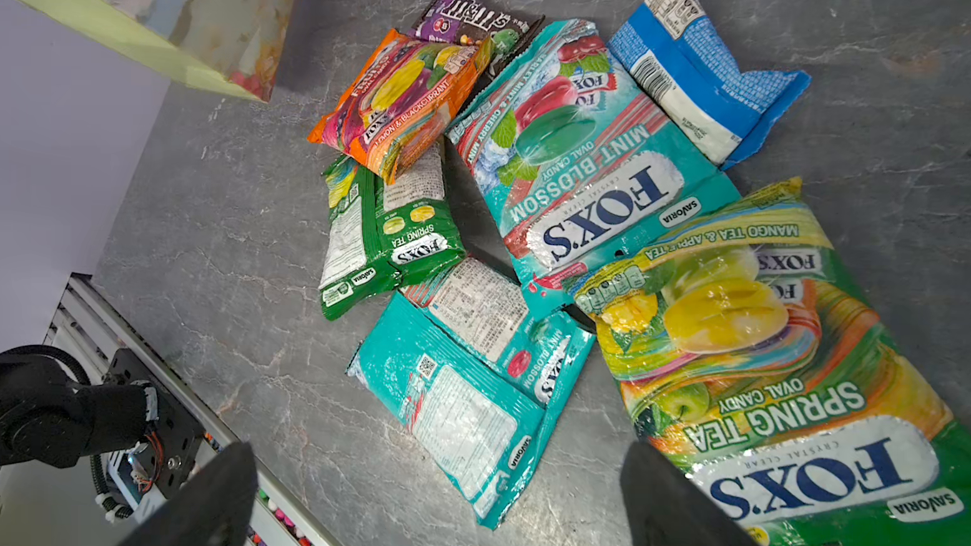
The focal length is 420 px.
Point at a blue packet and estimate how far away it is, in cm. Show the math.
Location: (724, 106)
Edges: (635, 11), (770, 127)
Size in pixels = √((770 - 635)² + (127 - 11)²) = 178 px
Actual size ≈ 11.0 cm
Depth = focal length · actual size / size in pixels = 420 · 11.0 / 178 = 26.0 cm
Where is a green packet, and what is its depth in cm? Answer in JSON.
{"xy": [395, 236], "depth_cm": 30.2}
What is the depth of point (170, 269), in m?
0.518
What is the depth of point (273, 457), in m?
0.372
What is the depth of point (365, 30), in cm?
44.6
